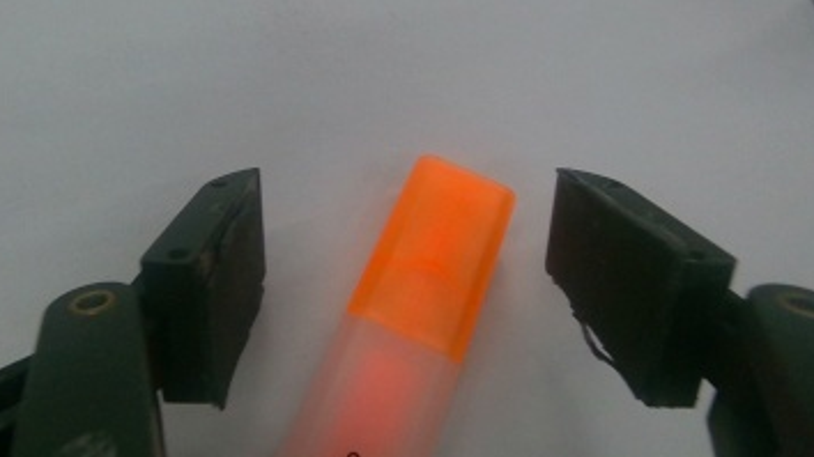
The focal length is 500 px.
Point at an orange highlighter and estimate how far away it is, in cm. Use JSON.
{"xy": [364, 430], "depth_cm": 8.5}
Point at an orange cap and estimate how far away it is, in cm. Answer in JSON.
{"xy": [419, 295], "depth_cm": 9.6}
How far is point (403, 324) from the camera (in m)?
0.093
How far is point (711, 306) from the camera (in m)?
0.064
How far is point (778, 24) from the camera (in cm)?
16.6
